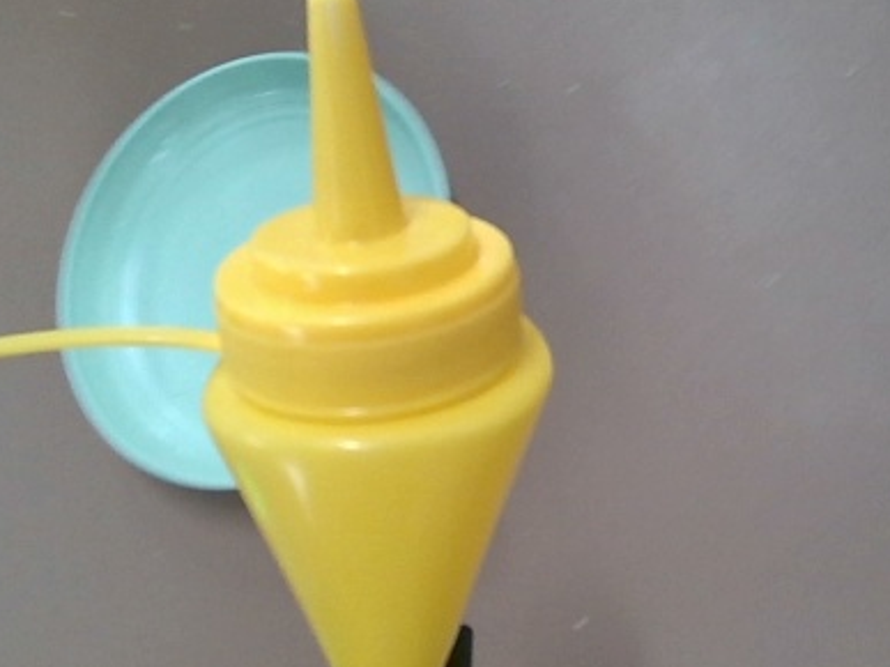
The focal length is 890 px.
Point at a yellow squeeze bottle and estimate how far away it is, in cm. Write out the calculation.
Location: (378, 387)
Opposite edges: (206, 399), (511, 479)
Apparent span = √((511 - 206)² + (479 - 399)²) = 315 px
Physical span ≈ 3.9 cm
Depth = focal length · physical span / apparent span = 890 · 3.9 / 315 = 11.0 cm
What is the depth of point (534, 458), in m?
0.36
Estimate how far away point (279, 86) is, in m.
0.42
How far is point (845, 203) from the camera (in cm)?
33.9
